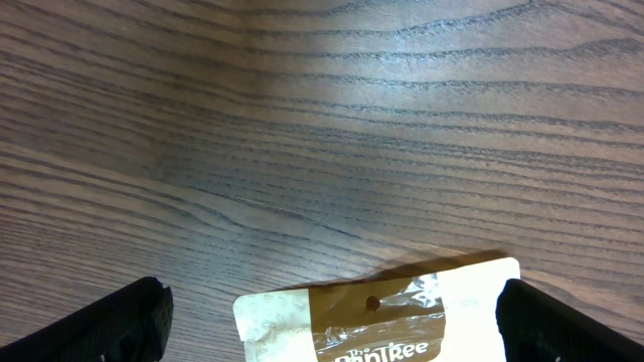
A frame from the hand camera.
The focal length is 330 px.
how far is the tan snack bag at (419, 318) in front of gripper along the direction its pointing 5.1 centimetres
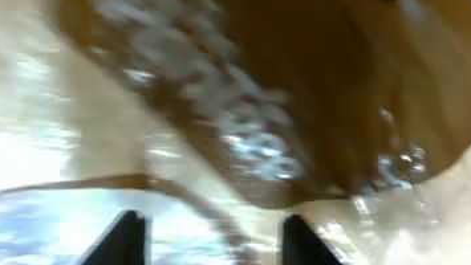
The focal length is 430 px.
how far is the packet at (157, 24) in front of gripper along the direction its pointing 1.1 centimetres
